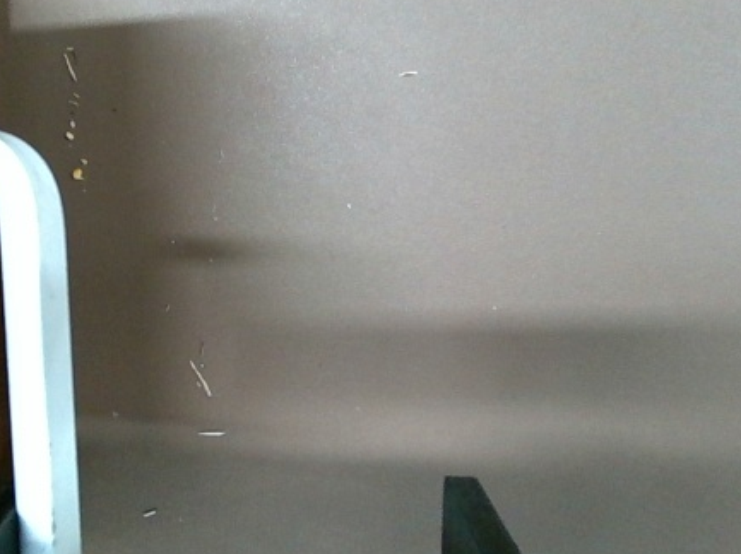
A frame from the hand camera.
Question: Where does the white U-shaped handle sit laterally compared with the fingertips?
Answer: left 4.1 cm

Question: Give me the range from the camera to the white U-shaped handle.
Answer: 12.4 cm

